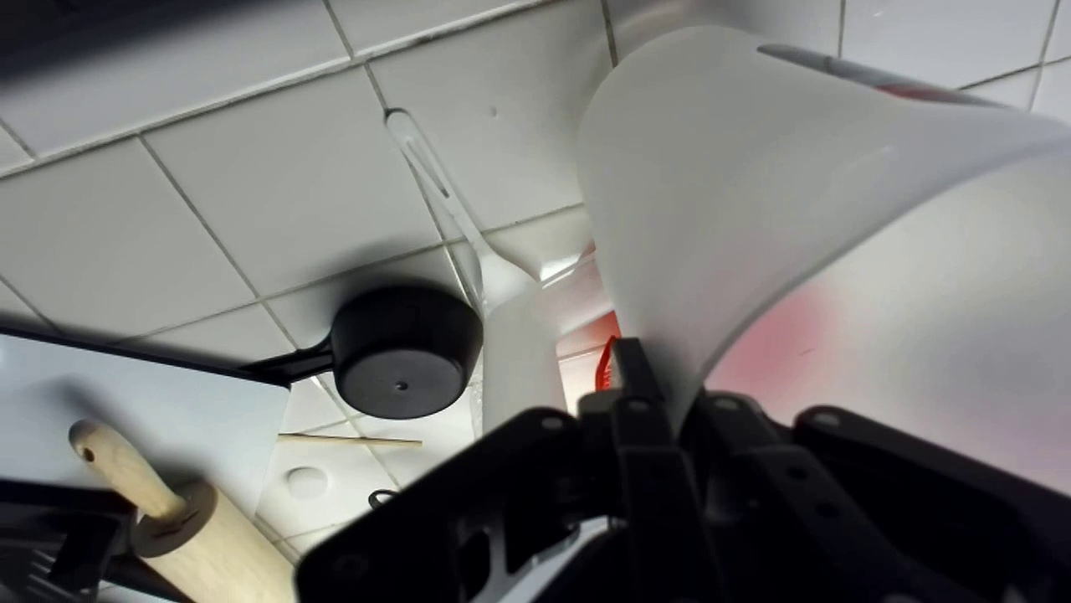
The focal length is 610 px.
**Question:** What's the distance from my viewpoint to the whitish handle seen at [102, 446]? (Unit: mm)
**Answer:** ~352 millimetres.

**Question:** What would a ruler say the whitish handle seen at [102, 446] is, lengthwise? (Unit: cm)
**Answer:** ~9.0 centimetres.

